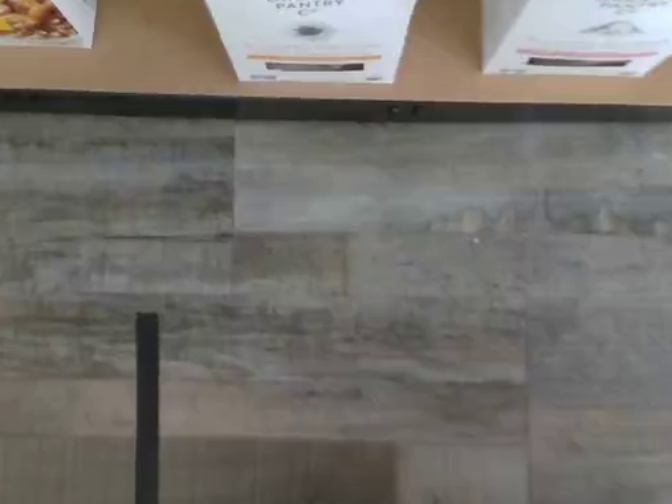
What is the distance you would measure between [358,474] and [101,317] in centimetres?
25.3

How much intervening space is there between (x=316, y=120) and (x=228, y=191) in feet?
0.32

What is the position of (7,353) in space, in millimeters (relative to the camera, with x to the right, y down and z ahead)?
(-278, 86, 670)

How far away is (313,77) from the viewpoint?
1.958ft

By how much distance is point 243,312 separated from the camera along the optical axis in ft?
2.20

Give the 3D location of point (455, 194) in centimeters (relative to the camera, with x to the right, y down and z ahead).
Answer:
(10.1, -4.9, 68.1)

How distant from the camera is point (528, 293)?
0.67 metres

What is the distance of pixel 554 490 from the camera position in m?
0.66

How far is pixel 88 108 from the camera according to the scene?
0.68 m

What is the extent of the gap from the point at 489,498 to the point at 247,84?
38.4 cm

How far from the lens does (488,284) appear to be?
673 millimetres

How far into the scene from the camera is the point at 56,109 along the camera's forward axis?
2.237 ft

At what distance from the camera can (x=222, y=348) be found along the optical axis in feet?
2.20

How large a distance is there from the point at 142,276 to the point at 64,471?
0.17 metres

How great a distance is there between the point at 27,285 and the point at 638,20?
1.668ft

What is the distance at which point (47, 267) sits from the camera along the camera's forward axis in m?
0.68

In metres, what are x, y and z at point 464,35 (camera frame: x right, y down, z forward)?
(0.098, -0.165, 0.617)

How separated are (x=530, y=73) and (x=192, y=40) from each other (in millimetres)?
258
